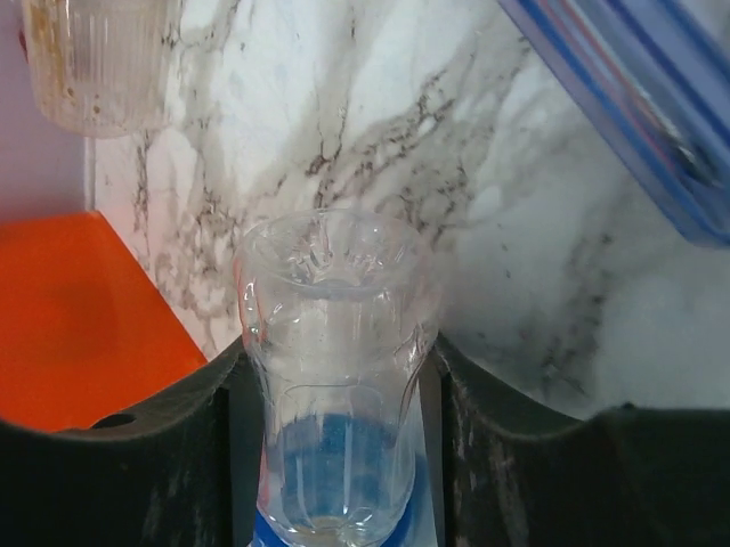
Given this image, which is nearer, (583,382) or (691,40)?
(691,40)

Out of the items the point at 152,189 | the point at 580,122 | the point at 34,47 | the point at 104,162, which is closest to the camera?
the point at 580,122

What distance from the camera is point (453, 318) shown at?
5.74 inches

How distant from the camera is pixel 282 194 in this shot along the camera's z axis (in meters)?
0.190

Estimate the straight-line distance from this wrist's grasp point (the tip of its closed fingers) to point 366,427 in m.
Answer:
0.032

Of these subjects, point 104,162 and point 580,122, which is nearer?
point 580,122

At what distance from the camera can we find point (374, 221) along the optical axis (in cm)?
14.4

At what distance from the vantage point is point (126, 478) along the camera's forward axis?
5.2 cm

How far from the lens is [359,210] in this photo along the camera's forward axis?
161mm

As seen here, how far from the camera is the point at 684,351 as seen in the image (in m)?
0.101

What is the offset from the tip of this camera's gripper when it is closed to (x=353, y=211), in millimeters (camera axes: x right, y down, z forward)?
(0, -43, 14)

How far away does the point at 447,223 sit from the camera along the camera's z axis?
13.6 cm

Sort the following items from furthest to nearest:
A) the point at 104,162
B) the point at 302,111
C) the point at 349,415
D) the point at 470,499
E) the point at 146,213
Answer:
the point at 104,162 → the point at 146,213 → the point at 302,111 → the point at 349,415 → the point at 470,499

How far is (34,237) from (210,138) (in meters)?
0.225

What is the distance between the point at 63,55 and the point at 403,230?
0.184 metres

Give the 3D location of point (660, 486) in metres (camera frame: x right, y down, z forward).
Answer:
(0.020, 0.014, 0.030)

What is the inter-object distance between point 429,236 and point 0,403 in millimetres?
267

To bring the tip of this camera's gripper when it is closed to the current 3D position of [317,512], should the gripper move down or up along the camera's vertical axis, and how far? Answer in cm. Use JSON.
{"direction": "down", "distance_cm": 5.0}

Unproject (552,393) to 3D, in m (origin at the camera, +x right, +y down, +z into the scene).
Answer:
(0.053, 0.034, 0.129)

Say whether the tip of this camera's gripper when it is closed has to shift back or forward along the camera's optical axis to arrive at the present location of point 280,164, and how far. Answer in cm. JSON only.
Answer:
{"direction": "forward", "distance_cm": 3.6}

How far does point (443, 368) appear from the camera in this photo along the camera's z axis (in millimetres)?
103

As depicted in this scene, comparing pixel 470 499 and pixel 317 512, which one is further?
pixel 317 512

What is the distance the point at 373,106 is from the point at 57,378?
0.260 m

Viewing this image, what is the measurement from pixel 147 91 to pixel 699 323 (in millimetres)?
265

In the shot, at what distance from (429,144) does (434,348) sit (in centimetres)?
5.9

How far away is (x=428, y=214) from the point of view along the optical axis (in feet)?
0.459

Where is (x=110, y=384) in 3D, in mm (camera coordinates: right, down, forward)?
(-163, 68, 280)
